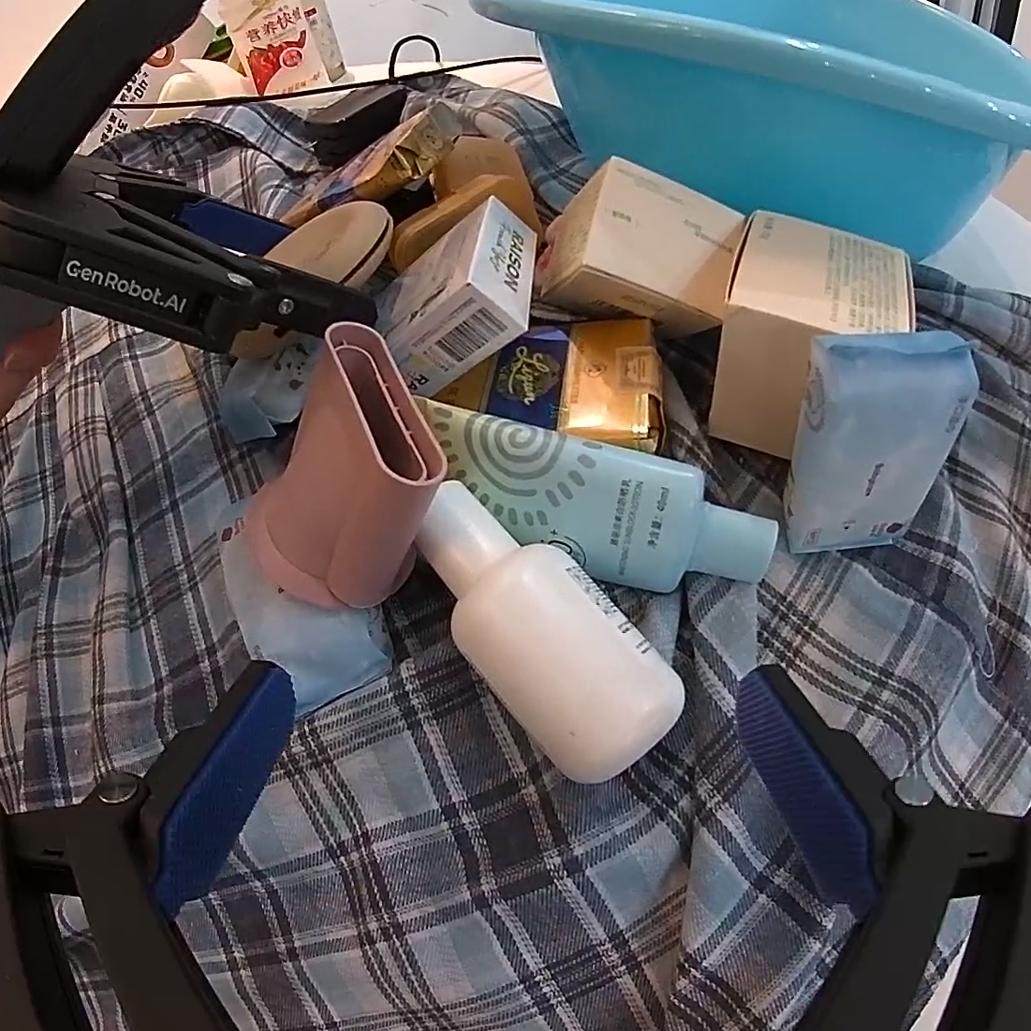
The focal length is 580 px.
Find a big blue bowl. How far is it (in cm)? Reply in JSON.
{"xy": [802, 58], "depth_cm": 10.2}
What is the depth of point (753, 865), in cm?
12.6
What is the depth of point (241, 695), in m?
0.09
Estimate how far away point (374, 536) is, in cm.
13.9
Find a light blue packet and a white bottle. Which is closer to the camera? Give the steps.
Light blue packet: pixel (328, 655), depth ≈ 16.1 cm
White bottle: pixel (578, 675), depth ≈ 12.9 cm
Depths: 12.9 < 16.1
Closer to the camera: white bottle
